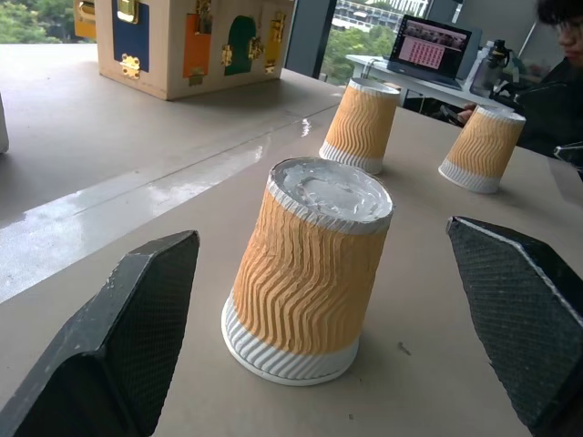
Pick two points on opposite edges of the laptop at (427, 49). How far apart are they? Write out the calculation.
Physical span ≈ 27.5 cm
Endpoints: (395, 41), (463, 58)
Apparent span = sqrt((463 - 395)^2 + (58 - 41)^2) = 70 px
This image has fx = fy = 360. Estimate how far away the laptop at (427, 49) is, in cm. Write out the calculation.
Depth = focal length * physical span / apparent span = 360 * 27.5 / 70 = 141.4 cm
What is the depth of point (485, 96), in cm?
130.0
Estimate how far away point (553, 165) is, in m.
0.581
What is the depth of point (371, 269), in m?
0.155
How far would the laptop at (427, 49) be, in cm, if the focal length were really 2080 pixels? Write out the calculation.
Depth = focal length * physical span / apparent span = 2080 * 27.5 / 70 = 817.1 cm
